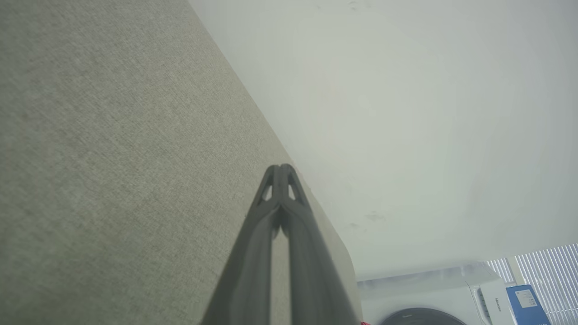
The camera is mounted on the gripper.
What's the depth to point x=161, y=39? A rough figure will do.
24 centimeters
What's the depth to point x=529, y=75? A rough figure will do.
54 centimeters
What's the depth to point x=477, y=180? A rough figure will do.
75 centimeters
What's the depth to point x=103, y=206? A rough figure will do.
14 centimeters
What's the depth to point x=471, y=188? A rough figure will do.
77 centimeters
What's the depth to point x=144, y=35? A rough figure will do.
22 centimeters
